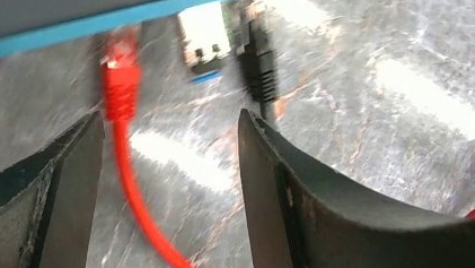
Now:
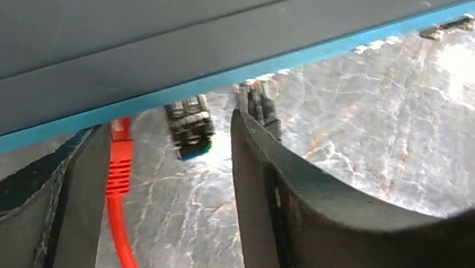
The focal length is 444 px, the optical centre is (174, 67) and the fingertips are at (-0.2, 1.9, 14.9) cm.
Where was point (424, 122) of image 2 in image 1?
[396, 64]
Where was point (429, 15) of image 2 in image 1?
out of view
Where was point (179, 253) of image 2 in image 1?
[177, 187]
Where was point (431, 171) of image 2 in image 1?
[401, 110]
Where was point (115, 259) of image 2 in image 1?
[116, 191]
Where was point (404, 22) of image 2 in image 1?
out of view
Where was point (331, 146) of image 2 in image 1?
[317, 83]
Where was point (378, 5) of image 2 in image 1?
out of view
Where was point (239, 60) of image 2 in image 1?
out of view
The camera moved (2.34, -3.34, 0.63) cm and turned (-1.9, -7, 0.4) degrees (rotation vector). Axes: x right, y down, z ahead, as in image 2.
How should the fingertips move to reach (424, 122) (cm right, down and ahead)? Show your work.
Match in image 1: (396, 64)
Lens distortion: small
With the camera's turn undone = (396, 64) rotated by (1.9, 7, -0.4) degrees = (469, 47)
Disparity in y = 47 - 122 = -75 px
Pixels from centre = 47 - 67 = -20 px
Depth = (focal length * move down - pixels from centre * move ahead) / disparity = (444 * (-3.34) - (-20) * 0.63) / (-75) = (-1482.96 - (-12.6)) / (-75) = -1470.36 / (-75) = 19.6 cm
Right of the camera ~ 11.2 cm
Down from the camera ~ 2.5 cm
Offset = (right, down, depth) - fingertips = (11.2, 2.5, 19.6) - (-0.2, 1.9, 14.9) = (11.4, 0.6, 4.7) cm
Would the fingertips close on that exact spot? no
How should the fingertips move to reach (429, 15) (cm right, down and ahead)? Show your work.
Match in image 1: out of view, so can't triangulate
Depth by eye ~ 13.6 cm
Right of the camera = (x - centre x) * depth / focal length = (429 - 174) * 13.6 / 444 = 7.8 cm
Down from the camera = (y - centre y) * depth / focal length = (15 - 67) * 13.6 / 444 = -1.6 cm
Offset = (right, down, depth) - fingertips = (7.8, -1.6, 13.6) - (-0.2, 1.9, 14.9) = (8.0, -3.5, -1.3) cm
Would the fingertips close on that exact spot? no
